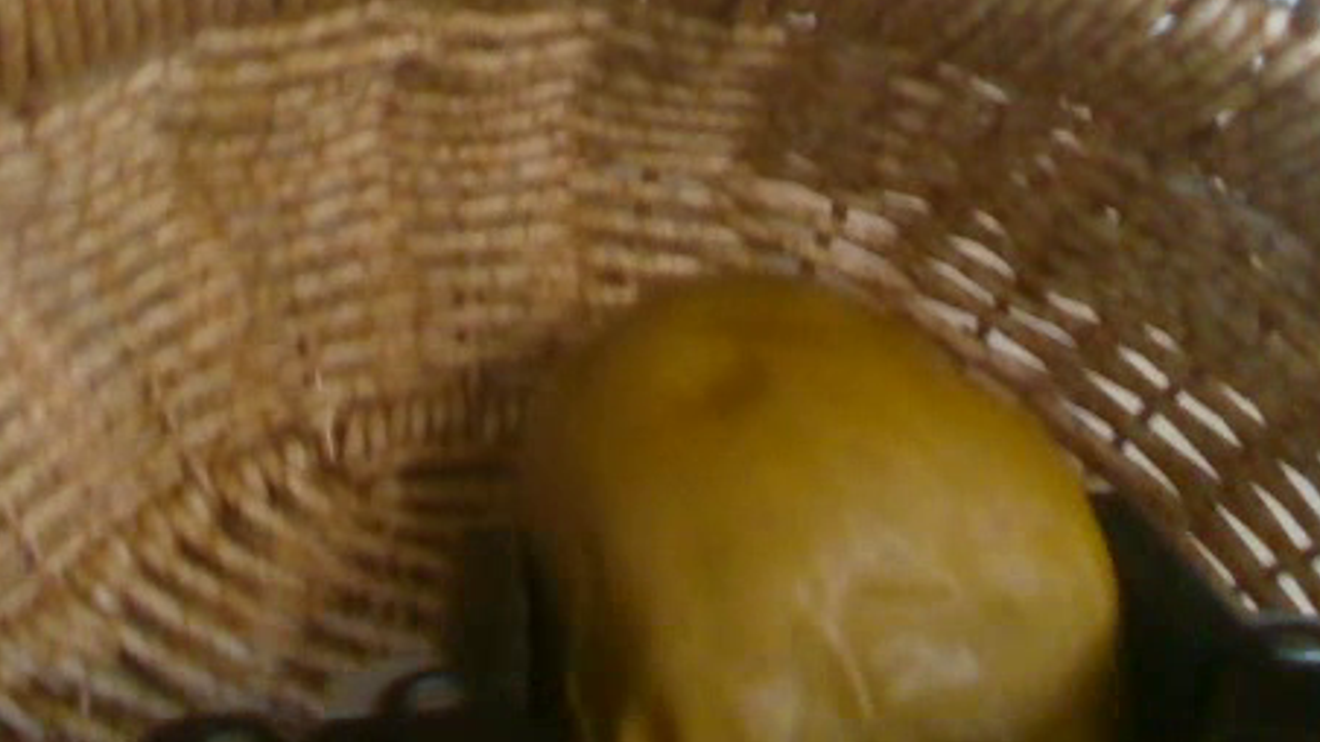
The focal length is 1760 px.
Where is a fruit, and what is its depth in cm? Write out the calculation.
Location: (816, 562)
Opposite edges: (467, 585), (1112, 562)
Size in the image = sqrt((1112 - 467)^2 + (585 - 562)^2) = 645 px
True size: about 5.8 cm
Depth = focal length * true size / size in the image = 1760 * 5.8 / 645 = 15.8 cm
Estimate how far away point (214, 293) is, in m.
0.206
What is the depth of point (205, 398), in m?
0.211
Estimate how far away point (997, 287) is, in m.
0.218
